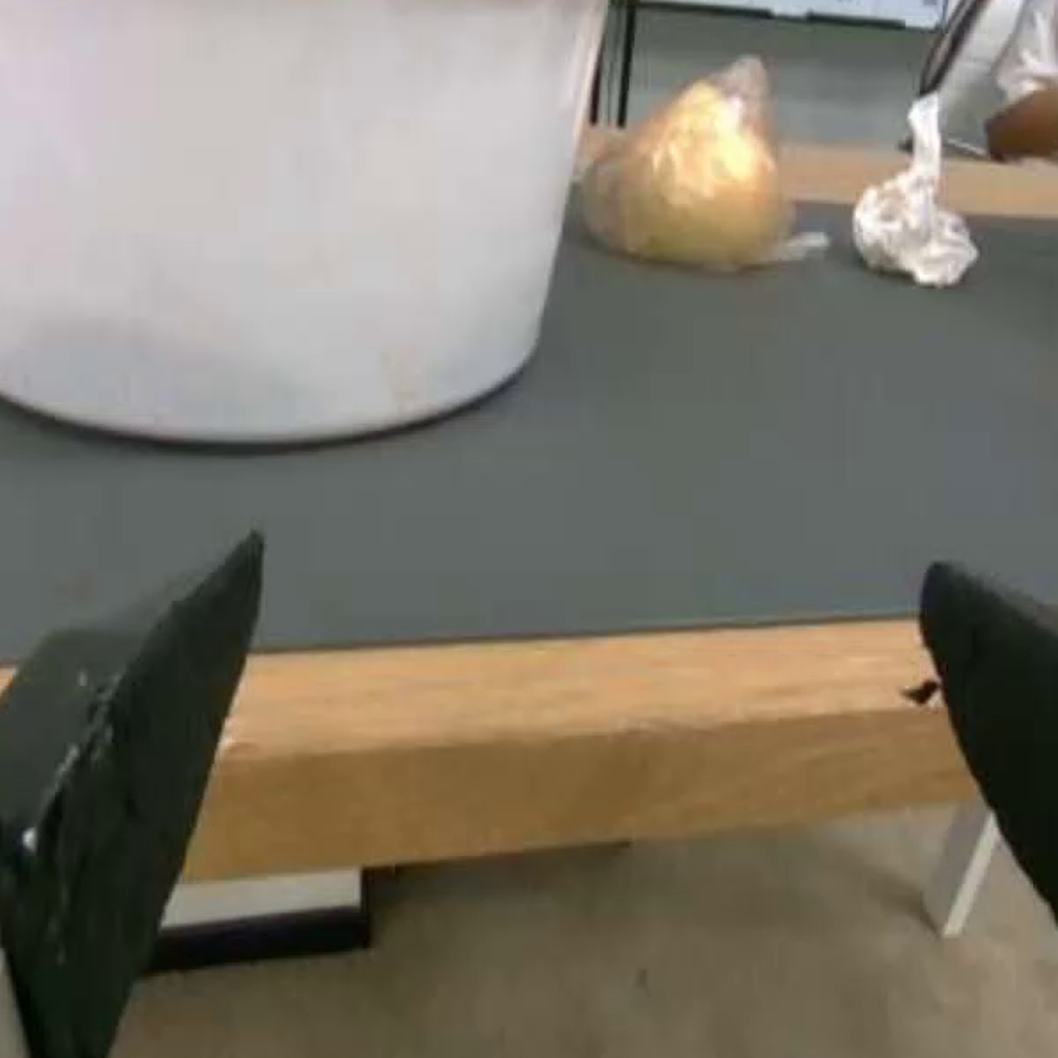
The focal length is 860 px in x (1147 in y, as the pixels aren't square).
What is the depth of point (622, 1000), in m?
1.126
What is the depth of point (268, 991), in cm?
108.3
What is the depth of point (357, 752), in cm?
15.2
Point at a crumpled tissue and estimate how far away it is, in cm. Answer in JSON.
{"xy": [915, 222], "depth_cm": 41.9}
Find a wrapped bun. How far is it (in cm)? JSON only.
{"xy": [688, 183], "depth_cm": 38.4}
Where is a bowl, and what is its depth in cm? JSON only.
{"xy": [224, 181], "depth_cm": 18.4}
